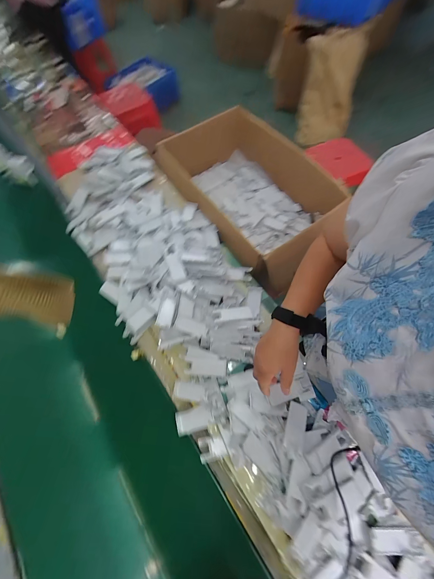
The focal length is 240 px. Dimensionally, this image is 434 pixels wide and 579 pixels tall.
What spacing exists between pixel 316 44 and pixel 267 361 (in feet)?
6.679

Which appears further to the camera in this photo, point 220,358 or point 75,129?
point 75,129

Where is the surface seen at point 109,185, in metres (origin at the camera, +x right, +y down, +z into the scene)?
(-0.357, -0.346, 0.810)

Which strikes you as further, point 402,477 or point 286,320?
point 286,320

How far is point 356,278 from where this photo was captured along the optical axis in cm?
24.3

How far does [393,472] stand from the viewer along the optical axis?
0.239m

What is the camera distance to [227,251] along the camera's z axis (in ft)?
2.366

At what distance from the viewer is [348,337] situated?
25.9cm

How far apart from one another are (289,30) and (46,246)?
1989 millimetres

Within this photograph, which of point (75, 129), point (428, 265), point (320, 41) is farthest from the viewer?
point (320, 41)

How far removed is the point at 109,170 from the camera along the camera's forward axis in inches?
32.52

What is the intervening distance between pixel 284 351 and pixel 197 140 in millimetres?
826

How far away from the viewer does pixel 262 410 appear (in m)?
0.532

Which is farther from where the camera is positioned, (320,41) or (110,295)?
(320,41)

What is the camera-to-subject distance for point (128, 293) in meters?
0.657

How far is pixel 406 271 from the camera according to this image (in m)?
0.212

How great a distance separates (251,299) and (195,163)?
661 mm

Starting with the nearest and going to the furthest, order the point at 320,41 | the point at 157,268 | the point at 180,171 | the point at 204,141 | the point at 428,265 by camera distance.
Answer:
the point at 428,265
the point at 157,268
the point at 180,171
the point at 204,141
the point at 320,41

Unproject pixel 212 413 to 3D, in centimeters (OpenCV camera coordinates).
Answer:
(-1.0, 27.3, 53.6)

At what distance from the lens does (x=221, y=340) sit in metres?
0.592

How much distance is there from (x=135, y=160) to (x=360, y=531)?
3.740 feet

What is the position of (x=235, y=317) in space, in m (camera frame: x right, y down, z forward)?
(0.045, 0.068, 0.596)

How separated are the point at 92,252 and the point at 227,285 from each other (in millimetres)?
418
